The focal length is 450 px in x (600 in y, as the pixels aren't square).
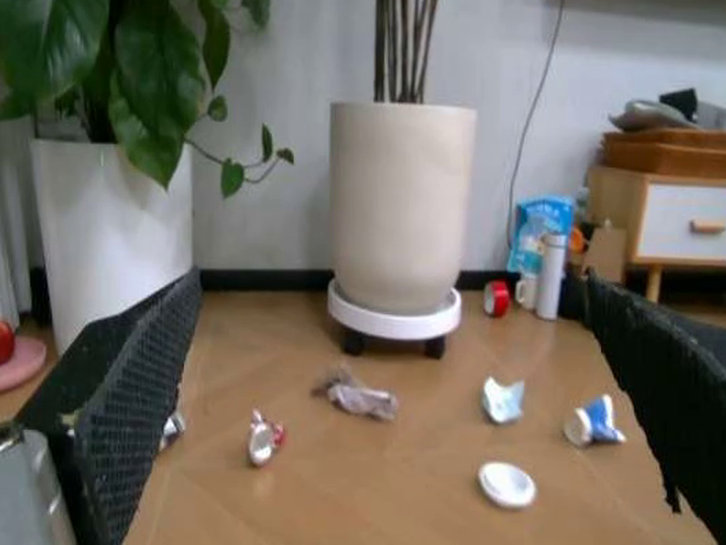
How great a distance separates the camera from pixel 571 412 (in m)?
1.076

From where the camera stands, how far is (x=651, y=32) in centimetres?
172.6

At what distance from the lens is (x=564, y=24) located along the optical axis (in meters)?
1.680

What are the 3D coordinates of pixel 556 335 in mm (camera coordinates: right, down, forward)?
(623, 154, 1461)

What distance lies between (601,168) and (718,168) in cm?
34.9

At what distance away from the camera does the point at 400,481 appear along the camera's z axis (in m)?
0.830

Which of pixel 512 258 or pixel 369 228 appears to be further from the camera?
pixel 512 258

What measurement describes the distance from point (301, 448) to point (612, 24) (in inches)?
64.94

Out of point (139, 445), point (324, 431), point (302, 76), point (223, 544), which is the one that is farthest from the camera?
point (302, 76)

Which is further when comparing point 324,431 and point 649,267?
point 649,267

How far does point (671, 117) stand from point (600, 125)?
0.254 metres

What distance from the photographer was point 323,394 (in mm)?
1062

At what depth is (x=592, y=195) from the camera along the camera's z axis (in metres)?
1.751

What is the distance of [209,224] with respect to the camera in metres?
1.562

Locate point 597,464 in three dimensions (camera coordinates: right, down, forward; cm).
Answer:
(47.5, 29.3, 91.5)

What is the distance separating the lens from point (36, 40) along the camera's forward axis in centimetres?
78.7

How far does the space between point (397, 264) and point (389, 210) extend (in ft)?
0.347
